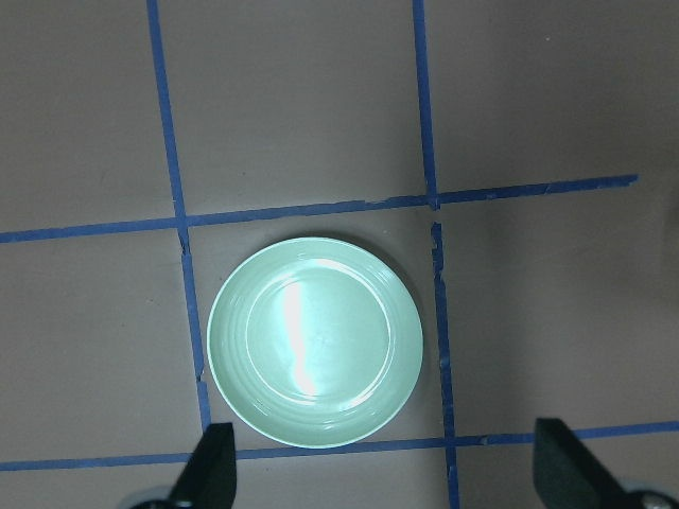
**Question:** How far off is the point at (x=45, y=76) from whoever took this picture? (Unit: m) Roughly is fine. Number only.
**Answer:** 0.47

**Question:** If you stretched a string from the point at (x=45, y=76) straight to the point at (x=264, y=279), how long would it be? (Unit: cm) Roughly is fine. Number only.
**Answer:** 28

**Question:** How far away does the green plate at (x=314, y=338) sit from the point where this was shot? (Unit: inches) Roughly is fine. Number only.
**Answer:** 19

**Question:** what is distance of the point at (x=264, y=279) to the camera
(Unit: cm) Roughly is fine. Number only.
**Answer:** 47

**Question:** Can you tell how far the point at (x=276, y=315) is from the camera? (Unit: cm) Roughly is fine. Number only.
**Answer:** 48

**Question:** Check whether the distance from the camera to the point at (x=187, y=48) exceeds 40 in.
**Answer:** No.

